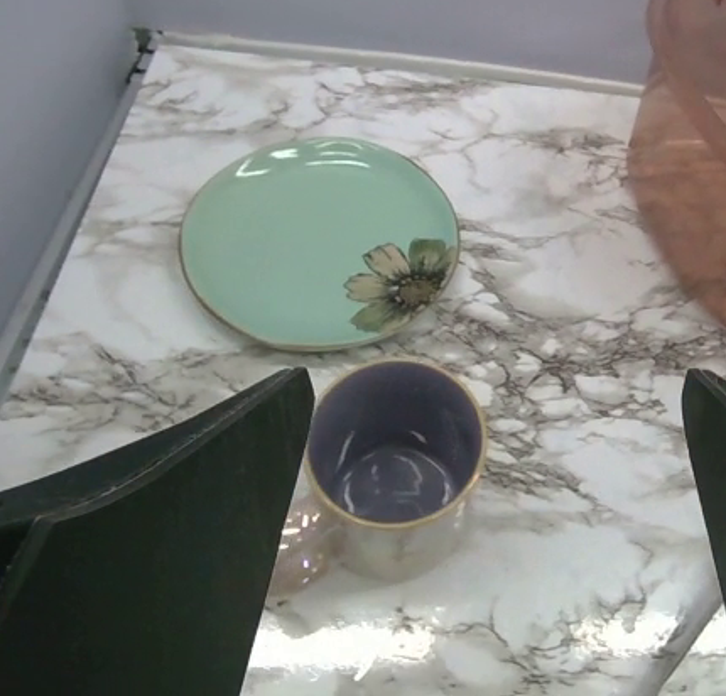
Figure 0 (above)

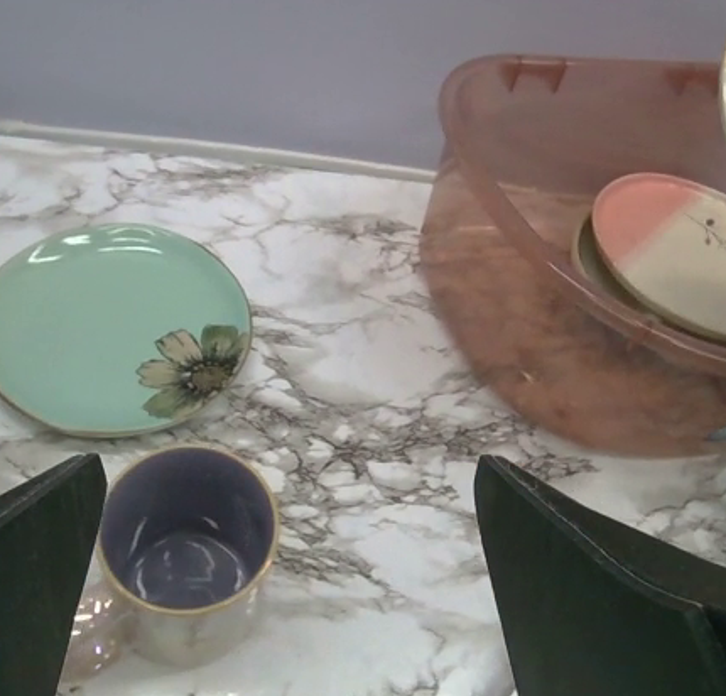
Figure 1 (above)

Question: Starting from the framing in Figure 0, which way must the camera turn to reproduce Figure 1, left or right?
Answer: right

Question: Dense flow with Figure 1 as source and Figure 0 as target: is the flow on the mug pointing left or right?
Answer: right

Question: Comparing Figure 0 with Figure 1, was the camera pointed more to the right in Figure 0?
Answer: no

